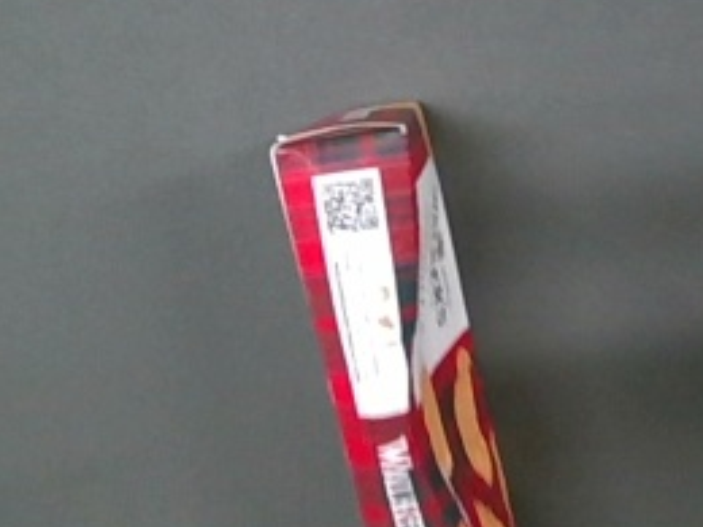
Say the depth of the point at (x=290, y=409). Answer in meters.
0.435 m
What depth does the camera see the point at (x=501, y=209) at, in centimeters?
40.6 cm
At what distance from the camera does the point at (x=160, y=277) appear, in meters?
0.430 m
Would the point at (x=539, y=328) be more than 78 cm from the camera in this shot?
no
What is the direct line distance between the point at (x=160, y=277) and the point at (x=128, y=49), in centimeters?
8.9 cm
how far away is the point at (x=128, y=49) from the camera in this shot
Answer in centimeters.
41.2 cm
